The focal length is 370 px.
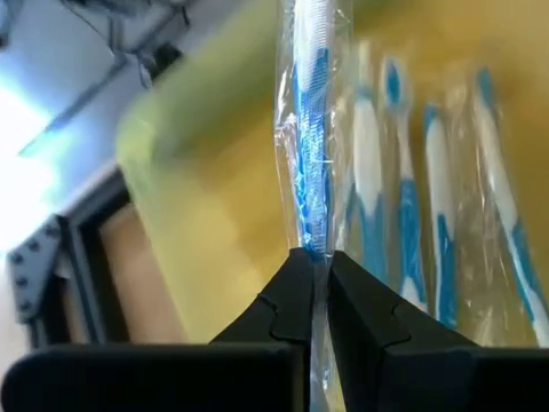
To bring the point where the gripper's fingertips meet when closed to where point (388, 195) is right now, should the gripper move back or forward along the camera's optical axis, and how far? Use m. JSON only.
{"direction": "forward", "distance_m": 0.071}

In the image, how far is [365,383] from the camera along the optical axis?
0.065 metres

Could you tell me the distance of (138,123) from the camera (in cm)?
21.2

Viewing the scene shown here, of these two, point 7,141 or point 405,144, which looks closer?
point 405,144

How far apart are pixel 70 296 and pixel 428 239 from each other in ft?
0.796

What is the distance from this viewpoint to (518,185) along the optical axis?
0.168 metres

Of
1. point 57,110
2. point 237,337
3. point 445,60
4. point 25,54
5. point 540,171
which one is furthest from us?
point 25,54

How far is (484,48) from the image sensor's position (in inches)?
7.22

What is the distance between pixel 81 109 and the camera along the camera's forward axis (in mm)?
1765

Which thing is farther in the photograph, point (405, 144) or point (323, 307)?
point (405, 144)

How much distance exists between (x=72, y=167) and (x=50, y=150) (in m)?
0.215

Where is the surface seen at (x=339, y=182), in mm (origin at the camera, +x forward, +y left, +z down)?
(191, -34, -12)

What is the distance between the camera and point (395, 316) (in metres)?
0.067

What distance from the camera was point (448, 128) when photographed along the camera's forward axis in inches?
7.18

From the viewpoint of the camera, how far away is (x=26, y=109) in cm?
198.2

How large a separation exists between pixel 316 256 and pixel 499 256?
0.106 m

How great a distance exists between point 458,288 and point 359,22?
0.511 feet

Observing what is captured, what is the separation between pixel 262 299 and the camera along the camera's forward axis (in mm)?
75

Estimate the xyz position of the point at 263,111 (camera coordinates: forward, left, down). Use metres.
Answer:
(0.230, 0.007, -0.058)

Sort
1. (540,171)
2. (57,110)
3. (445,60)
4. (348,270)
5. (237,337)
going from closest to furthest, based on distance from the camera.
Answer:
(237,337) < (348,270) < (540,171) < (445,60) < (57,110)

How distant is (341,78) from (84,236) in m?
0.208

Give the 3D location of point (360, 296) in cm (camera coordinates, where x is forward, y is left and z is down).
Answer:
(7.5, -1.8, 1.9)

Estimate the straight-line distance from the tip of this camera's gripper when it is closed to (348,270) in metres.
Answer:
0.021

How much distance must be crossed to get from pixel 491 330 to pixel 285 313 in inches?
5.14

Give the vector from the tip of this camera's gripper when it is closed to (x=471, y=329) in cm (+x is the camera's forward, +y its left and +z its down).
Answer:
(5.0, -7.4, 3.4)

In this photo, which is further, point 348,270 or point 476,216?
point 476,216

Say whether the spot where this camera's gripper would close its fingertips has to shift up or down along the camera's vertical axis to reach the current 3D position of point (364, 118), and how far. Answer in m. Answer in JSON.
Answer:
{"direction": "up", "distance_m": 0.065}
